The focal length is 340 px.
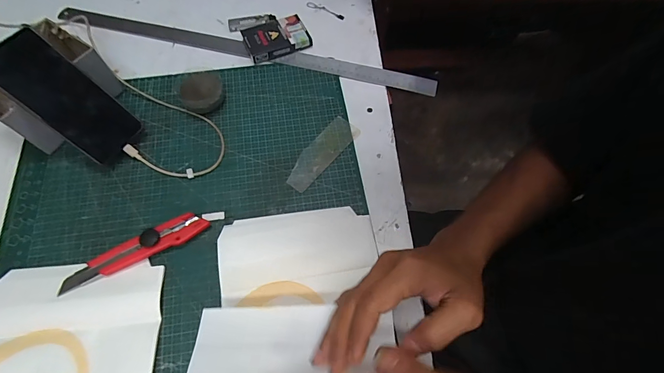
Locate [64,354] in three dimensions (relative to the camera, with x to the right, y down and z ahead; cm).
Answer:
(-27.6, 17.4, 34.5)

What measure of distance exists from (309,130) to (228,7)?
296 mm

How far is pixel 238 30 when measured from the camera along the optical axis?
55.5cm

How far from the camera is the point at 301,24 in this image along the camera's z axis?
1.770 ft

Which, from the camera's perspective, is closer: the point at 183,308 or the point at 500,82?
the point at 183,308

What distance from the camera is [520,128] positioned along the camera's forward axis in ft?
4.28

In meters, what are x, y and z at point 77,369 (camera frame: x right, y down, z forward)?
(-0.257, 0.185, 0.337)

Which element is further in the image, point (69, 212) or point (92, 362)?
point (69, 212)

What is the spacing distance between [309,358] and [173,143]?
337mm

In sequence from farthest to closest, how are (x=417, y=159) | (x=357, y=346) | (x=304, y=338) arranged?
(x=417, y=159) > (x=304, y=338) > (x=357, y=346)

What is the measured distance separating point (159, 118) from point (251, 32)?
7.76 inches

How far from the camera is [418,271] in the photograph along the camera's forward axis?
0.26 m

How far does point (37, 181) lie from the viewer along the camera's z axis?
441 millimetres

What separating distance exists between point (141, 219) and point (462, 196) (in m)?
1.01

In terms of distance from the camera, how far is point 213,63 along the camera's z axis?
540 mm

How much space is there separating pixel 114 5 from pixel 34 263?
475 mm

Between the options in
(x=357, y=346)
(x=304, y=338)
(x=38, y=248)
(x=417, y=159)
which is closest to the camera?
(x=357, y=346)

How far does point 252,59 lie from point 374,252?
34.7cm

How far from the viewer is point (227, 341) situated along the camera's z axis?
29.8 centimetres

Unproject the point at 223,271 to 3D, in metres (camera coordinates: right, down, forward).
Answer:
(-0.123, 0.097, 0.383)

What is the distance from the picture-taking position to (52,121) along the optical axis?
1.312 ft

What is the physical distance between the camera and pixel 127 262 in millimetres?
387
